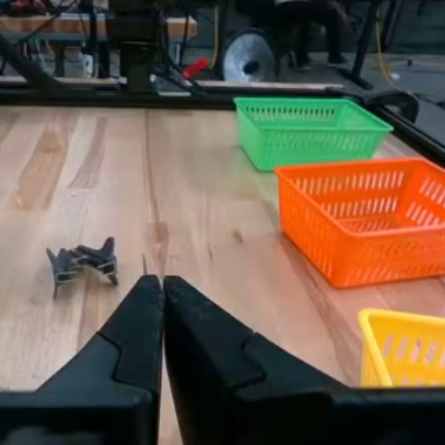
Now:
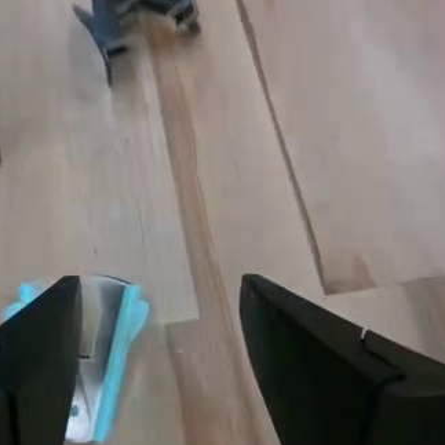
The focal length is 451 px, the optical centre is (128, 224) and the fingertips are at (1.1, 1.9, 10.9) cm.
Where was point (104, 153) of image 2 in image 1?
[36, 333]
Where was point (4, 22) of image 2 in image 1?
[2, 251]
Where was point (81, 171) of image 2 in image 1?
[18, 339]
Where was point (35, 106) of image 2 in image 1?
[1, 299]
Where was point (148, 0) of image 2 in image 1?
[91, 260]
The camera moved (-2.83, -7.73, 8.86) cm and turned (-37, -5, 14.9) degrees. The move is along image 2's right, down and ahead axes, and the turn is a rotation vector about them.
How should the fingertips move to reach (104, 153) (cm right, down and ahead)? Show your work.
Same point in image 1: (36, 333)
Lens distortion: small
Corrected for the turn = (36, 333) rotated by (37, 5, -14.9) degrees = (66, 49)
Parallax in y = 49 - 153 = -104 px
Pixels from centre = 49 - 224 = -175 px
Depth = (focal length * move down - pixels from centre * move ahead) / parallax = (451 * (-7.73) - (-175) * 8.86) / (-104) = (-3486.23 - (-1550.5)) / (-104) = -1935.73 / (-104) = 18.6 cm
Right of the camera = (x - centre x) * depth / focal length = (104 - 128) * 18.6 / 451 = -1.0 cm
Down from the camera = (y - centre y) * depth / focal length = (153 - 224) * 18.6 / 451 = -2.9 cm
Offset = (right, down, depth) - fingertips = (-1.0, -2.9, 18.6) - (1.1, 1.9, 10.9) = (-2.1, -4.8, 7.7) cm
If I closed now, would that point be between the fingertips? no
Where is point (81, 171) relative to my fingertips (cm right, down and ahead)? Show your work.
Same point in image 1: (18, 339)
Lens distortion: small
Corrected for the turn = (18, 339) rotated by (37, 5, -14.9) degrees = (51, 60)
Parallax in y = 60 - 171 = -111 px
Pixels from centre = 60 - 224 = -164 px
Depth = (focal length * move down - pixels from centre * move ahead) / parallax = (451 * (-7.73) - (-164) * 8.86) / (-111) = (-3486.23 - (-1453.04)) / (-111) = -2033.19 / (-111) = 18.3 cm
Right of the camera = (x - centre x) * depth / focal length = (81 - 128) * 18.3 / 451 = -1.9 cm
Down from the camera = (y - centre y) * depth / focal length = (171 - 224) * 18.3 / 451 = -2.2 cm
Offset = (right, down, depth) - fingertips = (-1.9, -2.2, 18.3) - (1.1, 1.9, 10.9) = (-3.0, -4.1, 7.4) cm
If I closed now, would that point be between the fingertips? no
